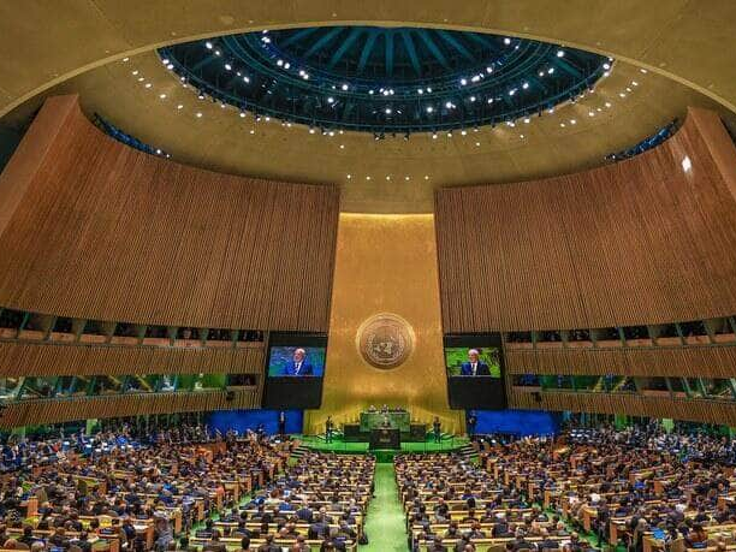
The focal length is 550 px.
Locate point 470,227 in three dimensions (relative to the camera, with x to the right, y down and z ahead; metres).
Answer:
(4.47, -2.09, 23.79)

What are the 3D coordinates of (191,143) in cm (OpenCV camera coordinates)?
(-662, -498, 2098)

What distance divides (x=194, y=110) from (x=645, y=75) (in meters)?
14.3

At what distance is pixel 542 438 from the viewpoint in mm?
23836

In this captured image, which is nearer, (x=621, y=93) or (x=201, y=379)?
(x=621, y=93)

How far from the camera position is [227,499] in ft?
48.0

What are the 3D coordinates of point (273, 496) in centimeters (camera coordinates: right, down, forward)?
(-226, 529, 1333)

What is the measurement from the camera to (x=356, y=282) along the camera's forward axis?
2863 cm

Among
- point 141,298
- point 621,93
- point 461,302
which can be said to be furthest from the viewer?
point 461,302

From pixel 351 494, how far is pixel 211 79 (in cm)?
1414

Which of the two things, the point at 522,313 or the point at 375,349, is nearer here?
the point at 522,313

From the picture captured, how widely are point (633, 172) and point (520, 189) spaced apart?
192 inches

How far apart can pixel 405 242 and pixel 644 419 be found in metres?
15.3

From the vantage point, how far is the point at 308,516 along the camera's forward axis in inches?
443

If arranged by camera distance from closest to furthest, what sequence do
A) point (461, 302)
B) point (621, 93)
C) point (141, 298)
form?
point (621, 93) < point (141, 298) < point (461, 302)

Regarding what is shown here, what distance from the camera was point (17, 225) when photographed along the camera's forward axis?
1472cm

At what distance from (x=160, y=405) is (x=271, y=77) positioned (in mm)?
12846

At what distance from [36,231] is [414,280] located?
17.5 metres

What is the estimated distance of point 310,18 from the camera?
1058 cm

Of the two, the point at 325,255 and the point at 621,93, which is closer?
the point at 621,93

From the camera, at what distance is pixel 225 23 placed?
10605mm

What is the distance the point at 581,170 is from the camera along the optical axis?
22193mm

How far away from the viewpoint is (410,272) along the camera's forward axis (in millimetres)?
28632
